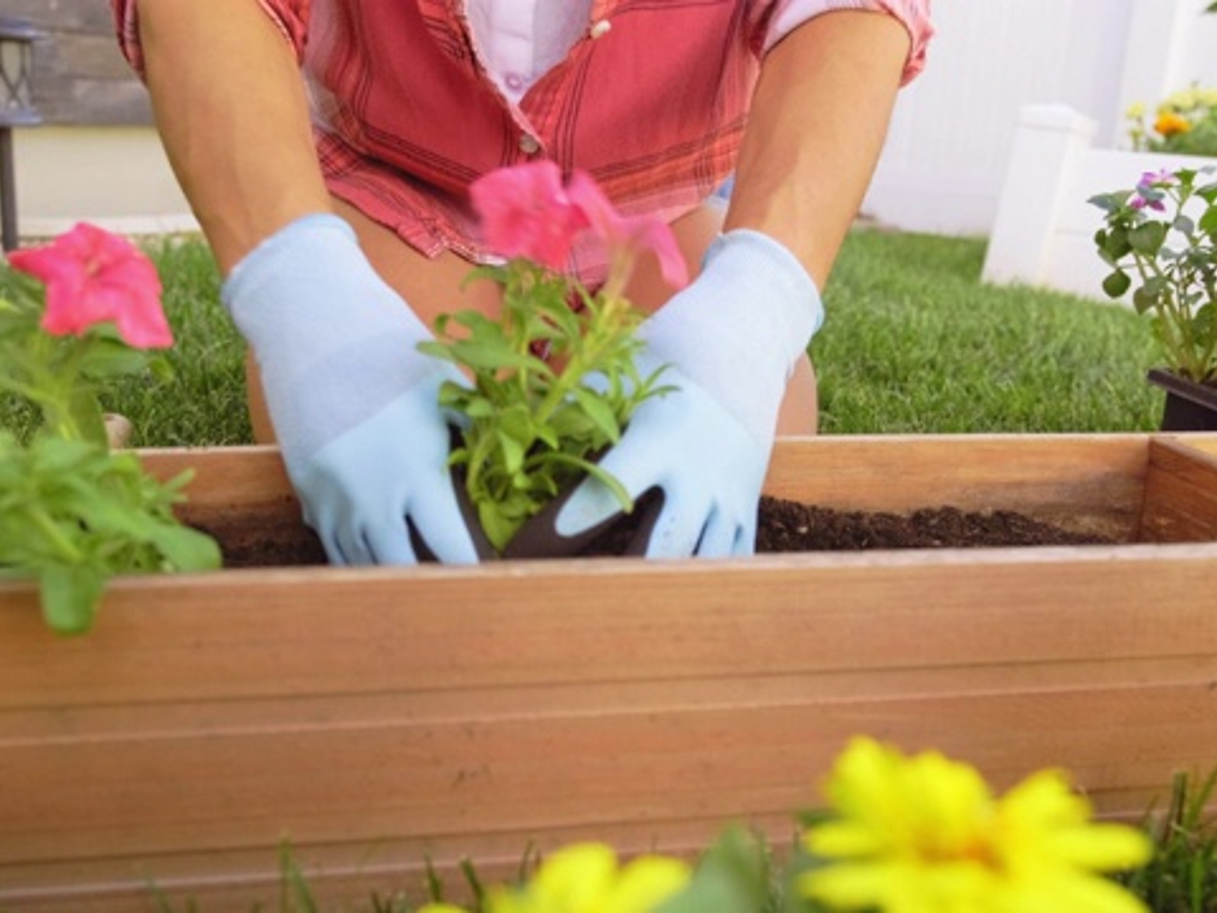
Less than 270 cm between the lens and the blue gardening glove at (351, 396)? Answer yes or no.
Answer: yes
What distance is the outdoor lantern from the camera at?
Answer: 326.6 cm
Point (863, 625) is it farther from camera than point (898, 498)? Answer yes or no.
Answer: no
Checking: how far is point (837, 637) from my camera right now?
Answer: 98.1 cm
